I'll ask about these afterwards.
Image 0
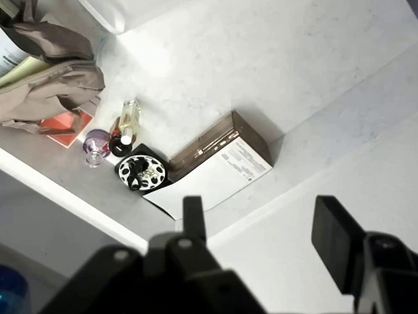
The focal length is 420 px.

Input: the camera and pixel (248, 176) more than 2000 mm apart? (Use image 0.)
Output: No
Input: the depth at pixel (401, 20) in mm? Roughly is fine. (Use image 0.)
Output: Around 753 mm
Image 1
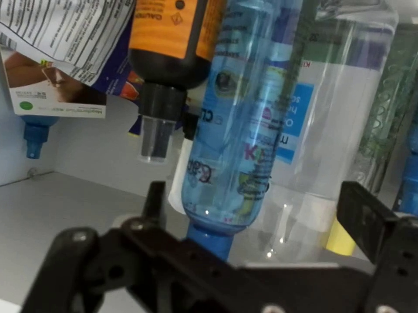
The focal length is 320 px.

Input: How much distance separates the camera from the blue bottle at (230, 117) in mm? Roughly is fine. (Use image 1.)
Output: Around 164 mm
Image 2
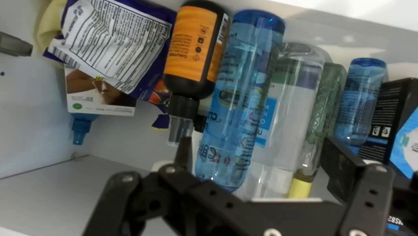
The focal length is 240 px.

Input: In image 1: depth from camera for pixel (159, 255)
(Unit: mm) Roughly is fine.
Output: Around 91 mm
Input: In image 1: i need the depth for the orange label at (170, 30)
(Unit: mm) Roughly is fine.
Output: Around 158 mm
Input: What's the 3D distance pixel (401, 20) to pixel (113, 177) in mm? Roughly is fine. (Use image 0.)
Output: Around 633 mm
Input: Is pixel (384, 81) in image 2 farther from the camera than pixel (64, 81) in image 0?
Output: No
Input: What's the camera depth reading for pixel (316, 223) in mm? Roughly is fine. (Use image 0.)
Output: Around 168 mm
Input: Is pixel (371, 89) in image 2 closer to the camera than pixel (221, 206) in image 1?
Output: No
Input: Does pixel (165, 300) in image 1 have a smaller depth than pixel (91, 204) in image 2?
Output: Yes
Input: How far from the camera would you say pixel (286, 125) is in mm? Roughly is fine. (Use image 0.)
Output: Around 891 mm
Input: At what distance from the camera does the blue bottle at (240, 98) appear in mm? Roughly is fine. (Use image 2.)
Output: Around 196 mm
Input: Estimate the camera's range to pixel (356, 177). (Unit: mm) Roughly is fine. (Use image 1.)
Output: Around 232 mm
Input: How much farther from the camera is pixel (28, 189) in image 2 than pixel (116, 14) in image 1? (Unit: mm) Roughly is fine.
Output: 72 mm
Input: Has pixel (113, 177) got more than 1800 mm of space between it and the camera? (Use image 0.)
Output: No
